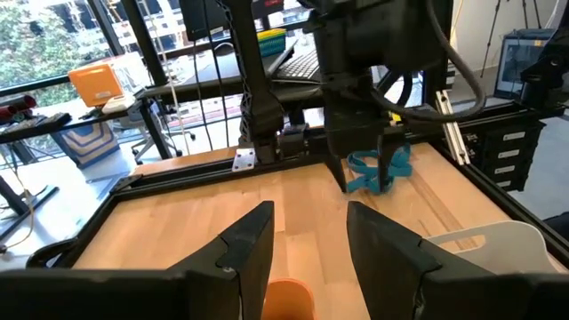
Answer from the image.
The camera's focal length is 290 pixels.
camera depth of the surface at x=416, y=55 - 9 in
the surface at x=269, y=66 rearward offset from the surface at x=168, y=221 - 17 in
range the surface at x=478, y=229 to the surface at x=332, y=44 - 10 in
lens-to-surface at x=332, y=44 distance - 11 in
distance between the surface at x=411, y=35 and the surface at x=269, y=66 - 32 in
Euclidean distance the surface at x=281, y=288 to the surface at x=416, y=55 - 10 in
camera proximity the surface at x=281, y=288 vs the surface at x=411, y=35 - the surface at x=411, y=35
